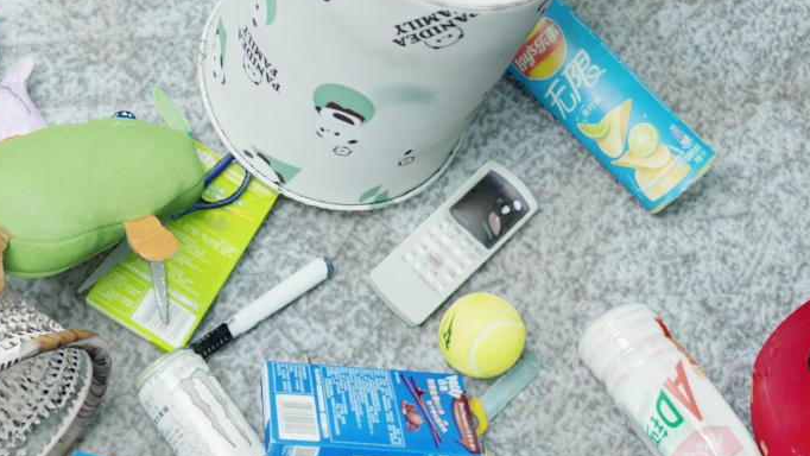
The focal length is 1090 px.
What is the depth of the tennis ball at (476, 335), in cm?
84.1
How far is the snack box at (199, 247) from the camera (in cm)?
85.5
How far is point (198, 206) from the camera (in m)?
0.833
